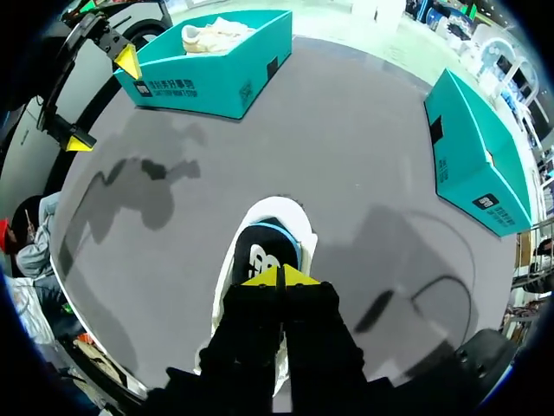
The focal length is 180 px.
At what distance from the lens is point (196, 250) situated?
9.42 inches

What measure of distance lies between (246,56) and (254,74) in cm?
5.4

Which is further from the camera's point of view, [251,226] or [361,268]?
[361,268]

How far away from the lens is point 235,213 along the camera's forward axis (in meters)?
0.26

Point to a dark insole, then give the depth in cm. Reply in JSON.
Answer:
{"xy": [261, 250], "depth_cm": 14.4}

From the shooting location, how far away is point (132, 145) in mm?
307

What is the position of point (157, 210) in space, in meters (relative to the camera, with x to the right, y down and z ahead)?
(-0.209, 0.018, 0.259)

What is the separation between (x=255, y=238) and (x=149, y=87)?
1.318 ft

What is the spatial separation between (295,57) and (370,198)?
1.330ft

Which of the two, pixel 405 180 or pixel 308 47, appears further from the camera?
pixel 308 47

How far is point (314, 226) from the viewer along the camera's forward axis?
24.8 cm

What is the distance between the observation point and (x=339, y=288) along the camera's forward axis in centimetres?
22.0

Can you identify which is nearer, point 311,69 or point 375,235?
point 375,235

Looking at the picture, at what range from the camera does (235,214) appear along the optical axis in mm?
255

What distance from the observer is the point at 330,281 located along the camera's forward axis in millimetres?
224

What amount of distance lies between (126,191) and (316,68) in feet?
1.67

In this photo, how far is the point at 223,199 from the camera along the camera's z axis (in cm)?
26.2

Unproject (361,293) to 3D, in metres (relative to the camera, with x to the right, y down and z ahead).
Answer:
(0.113, 0.132, 0.216)
